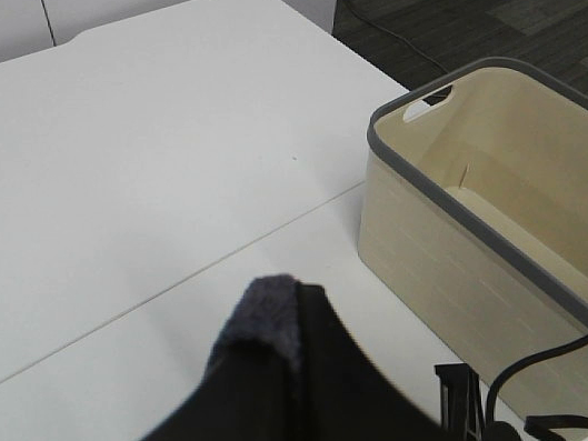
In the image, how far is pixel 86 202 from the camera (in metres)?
0.752

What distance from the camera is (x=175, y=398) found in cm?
58.6

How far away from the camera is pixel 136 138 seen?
33.09 inches

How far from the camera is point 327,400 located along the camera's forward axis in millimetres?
77

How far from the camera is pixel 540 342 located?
1.664ft

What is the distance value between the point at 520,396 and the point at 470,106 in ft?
1.121

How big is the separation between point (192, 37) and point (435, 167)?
0.560 meters

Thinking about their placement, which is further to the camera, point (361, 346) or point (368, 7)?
point (368, 7)

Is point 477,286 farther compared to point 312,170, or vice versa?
point 312,170

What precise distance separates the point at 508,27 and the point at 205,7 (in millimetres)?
1923

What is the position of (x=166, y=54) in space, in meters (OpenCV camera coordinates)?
(-0.236, -0.305, 0.992)

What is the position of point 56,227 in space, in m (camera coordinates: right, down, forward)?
(-0.311, 0.008, 0.721)

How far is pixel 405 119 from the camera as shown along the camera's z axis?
0.640 metres

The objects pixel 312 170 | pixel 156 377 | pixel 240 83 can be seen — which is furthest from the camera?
pixel 240 83

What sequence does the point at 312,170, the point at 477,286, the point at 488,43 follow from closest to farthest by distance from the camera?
the point at 477,286, the point at 312,170, the point at 488,43

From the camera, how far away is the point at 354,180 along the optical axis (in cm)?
80.7

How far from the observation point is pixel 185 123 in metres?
0.870

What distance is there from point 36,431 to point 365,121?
24.61 inches

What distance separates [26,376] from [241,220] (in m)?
0.307

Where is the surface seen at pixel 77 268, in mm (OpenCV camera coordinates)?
(-267, 58, 682)

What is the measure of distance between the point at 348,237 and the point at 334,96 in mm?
311

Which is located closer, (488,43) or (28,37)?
(28,37)

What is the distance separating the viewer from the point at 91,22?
1.056 m
